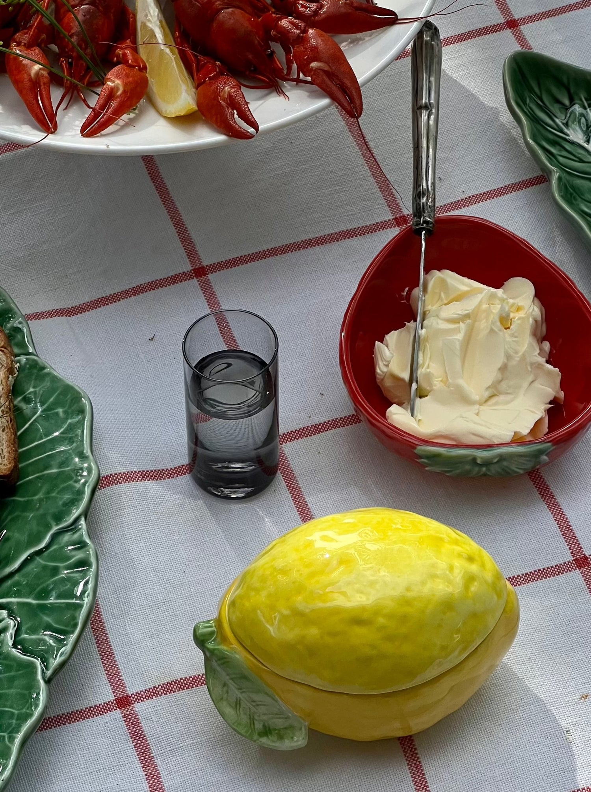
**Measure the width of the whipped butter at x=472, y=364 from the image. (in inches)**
3.0 in

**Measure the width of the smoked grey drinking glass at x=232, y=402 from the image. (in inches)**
1.5 in

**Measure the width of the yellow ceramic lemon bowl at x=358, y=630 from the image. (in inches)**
4.5 in

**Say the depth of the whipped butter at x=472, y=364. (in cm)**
59.3 cm

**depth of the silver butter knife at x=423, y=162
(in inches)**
25.0 in

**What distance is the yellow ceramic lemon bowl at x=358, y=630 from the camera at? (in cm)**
48.8 cm

